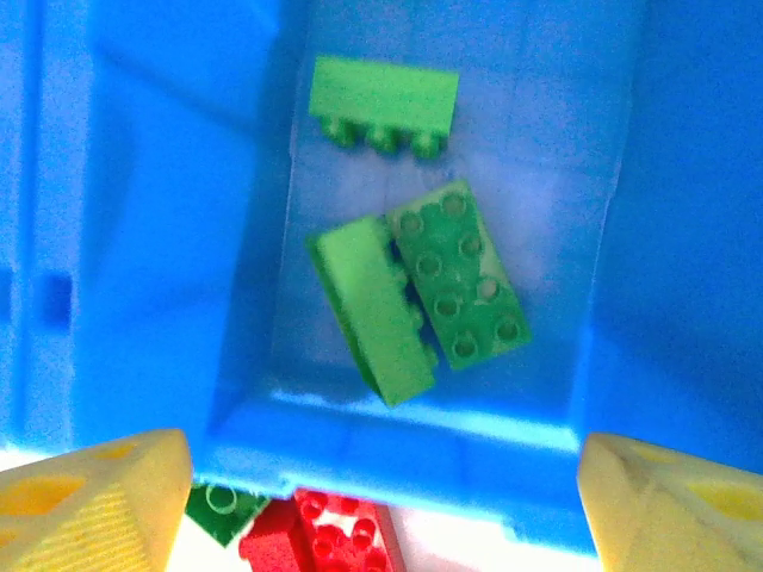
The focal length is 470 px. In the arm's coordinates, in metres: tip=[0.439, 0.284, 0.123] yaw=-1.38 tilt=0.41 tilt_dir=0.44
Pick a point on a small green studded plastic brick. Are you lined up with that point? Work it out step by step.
Small green studded plastic brick: at (446, 247)
Going straight down, the gripper lands at: (405, 373)
Offset right in the picture ≈ 0.013 m
Offset up in the picture ≈ 0.042 m
Picture right, in the arm's axes = (cos(yaw), sin(yaw)) = (cos(-1.38), sin(-1.38)) = (0.190, -0.982)
Picture up, in the arm's axes = (-sin(yaw), cos(yaw)) = (0.982, 0.190)
Move = offset right × picture right + offset up × picture up = 0.013 × (0.190, -0.982) + 0.042 × (0.982, 0.190) = (0.044, -0.005) m
New position = tip + move = (0.439, 0.284) + (0.044, -0.005) = (0.483, 0.279) m
Length of the move = √(0.044² + (-0.005)²) = 0.044 m
Lined up (within 0.02 m)? 0.044 ≥ 0.02, so no
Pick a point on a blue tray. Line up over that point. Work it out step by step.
Blue tray: at (171, 173)
Going straight down, the gripper lands at: (405, 373)
Offset right in the picture ≈ -0.054 m
Offset up in the picture ≈ 0.059 m
Picture right, in the arm's axes = (cos(yaw), sin(yaw)) = (cos(-1.38), sin(-1.38)) = (0.190, -0.982)
Picture up, in the arm's axes = (-sin(yaw), cos(yaw)) = (0.982, 0.190)
Move = offset right × picture right + offset up × picture up = -0.054 × (0.190, -0.982) + 0.059 × (0.982, 0.190) = (0.048, 0.064) m
New position = tip + move = (0.439, 0.284) + (0.048, 0.064) = (0.487, 0.348) m
Length of the move = √(0.048² + 0.064²) = 0.080 m
Already lined up (within 0.02 m)? 0.080 ≥ 0.02, so no
